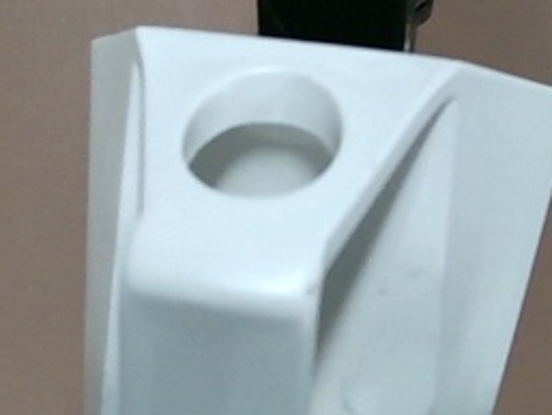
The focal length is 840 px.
Taking depth into account, the spot at pixel (482, 287) and the spot at pixel (527, 192) are 18 mm apart.
The estimated distance from the spot at pixel (99, 158) to the spot at pixel (222, 188) is 43 mm.
distance from the spot at pixel (460, 127) to the spot at pixel (241, 162) is roughly 31 mm
The camera's distance to the spot at pixel (482, 287) comes out to 125 mm.
The estimated depth of the spot at pixel (222, 188) from the camera is 112 mm.
The estimated depth of the spot at pixel (99, 158) from the camera is 147 mm.
Looking through the camera, the spot at pixel (527, 192) is about 131 mm away.
The spot at pixel (241, 162) has a depth from the camera of 114 mm.
